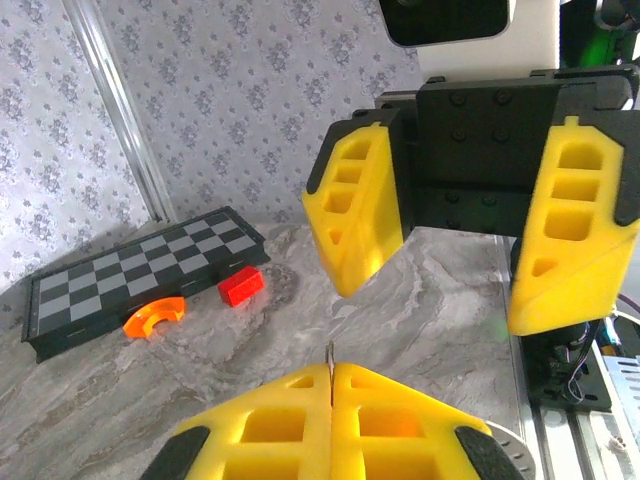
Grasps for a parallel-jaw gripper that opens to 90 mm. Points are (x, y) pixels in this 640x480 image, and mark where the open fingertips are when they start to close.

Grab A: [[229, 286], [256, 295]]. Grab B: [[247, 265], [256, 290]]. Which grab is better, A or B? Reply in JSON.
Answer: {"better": "A", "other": "blocked"}

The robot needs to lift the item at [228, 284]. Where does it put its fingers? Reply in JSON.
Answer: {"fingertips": [[217, 302], [268, 282]]}

